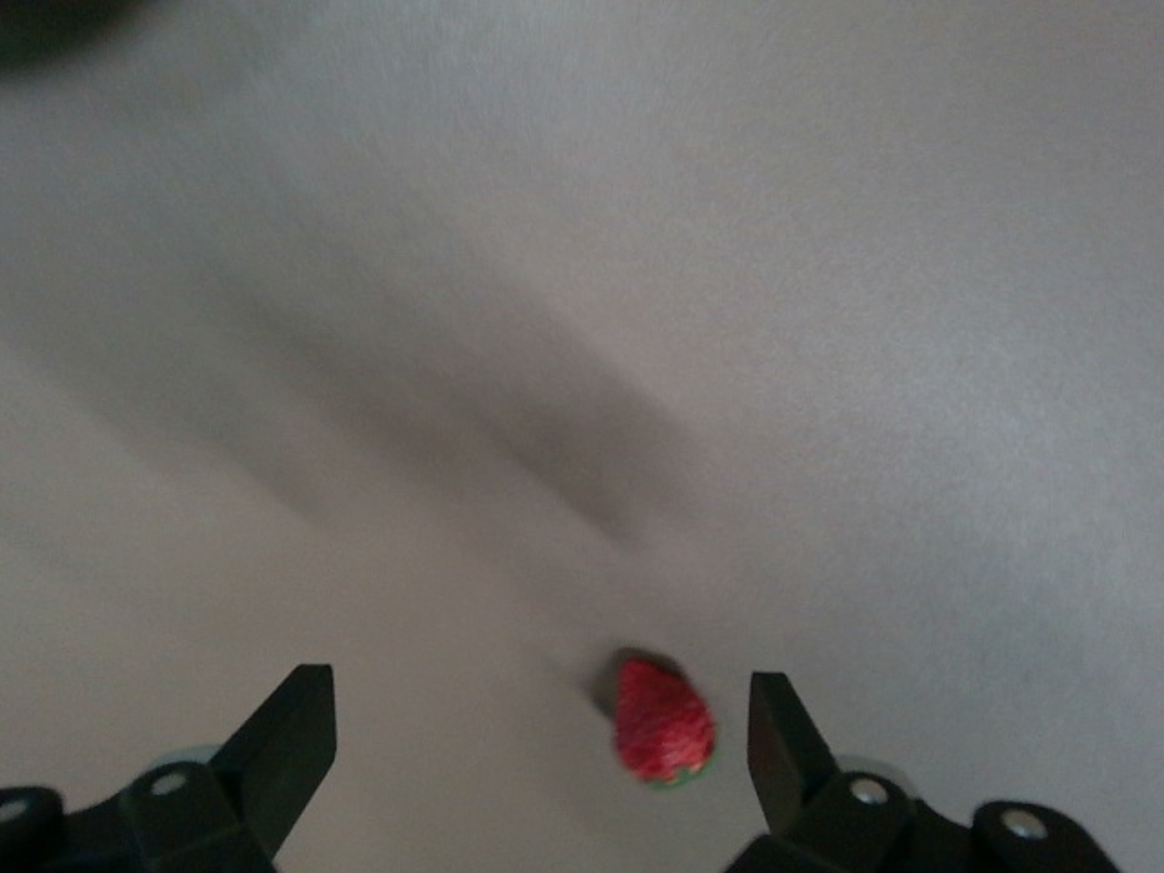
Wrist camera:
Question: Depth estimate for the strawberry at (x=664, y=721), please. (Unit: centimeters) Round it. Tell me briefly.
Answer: The strawberry at (x=664, y=721) has a depth from the camera of 21 centimeters.

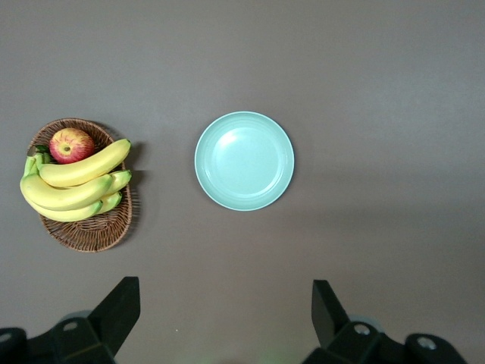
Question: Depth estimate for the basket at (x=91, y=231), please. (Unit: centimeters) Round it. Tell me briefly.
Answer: The basket at (x=91, y=231) has a depth from the camera of 64 centimeters.

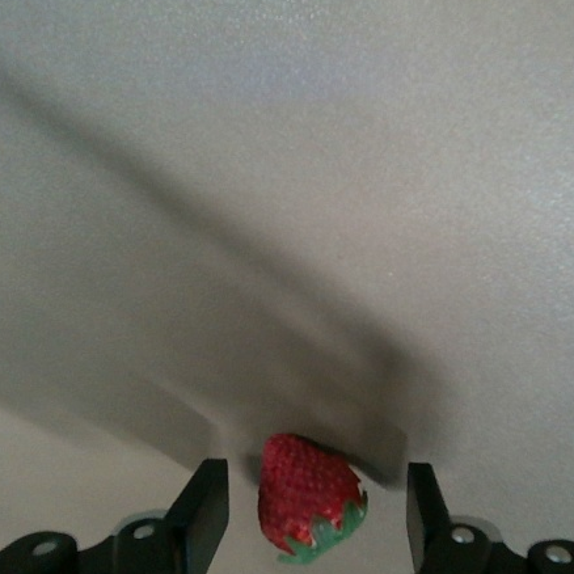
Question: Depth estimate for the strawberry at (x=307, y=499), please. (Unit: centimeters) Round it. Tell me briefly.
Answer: The strawberry at (x=307, y=499) has a depth from the camera of 15 centimeters.

